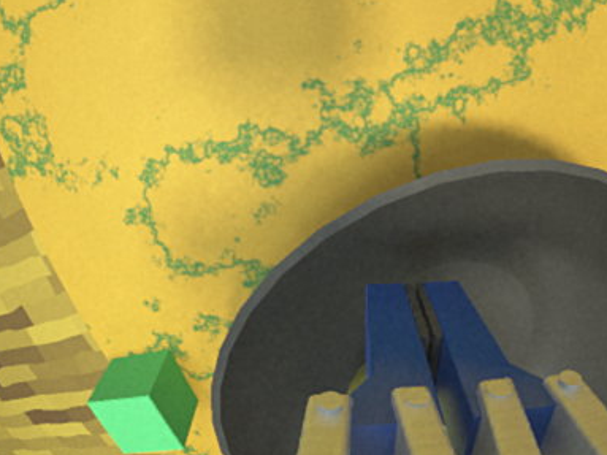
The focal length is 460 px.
### I want the one farther from the camera, pixel column 347, row 10 or the bowl near column 520, row 268.
The bowl near column 520, row 268.

### I want the one farther from the camera, the block near column 145, row 403 or pixel column 190, row 373.
Pixel column 190, row 373.

### Work out how far pixel column 189, row 216 is from the camera's viewpoint.
About 0.169 metres.

### I'm checking: pixel column 80, row 149 further than 0.4 metres from the camera?
No.

### What's the camera's distance to pixel column 84, row 19?
About 0.142 metres.

### How far is pixel column 274, row 340 from where the picture was taken?
About 0.157 metres.

### how far away is pixel column 151, row 192 from the camera in this shot
About 0.166 metres.

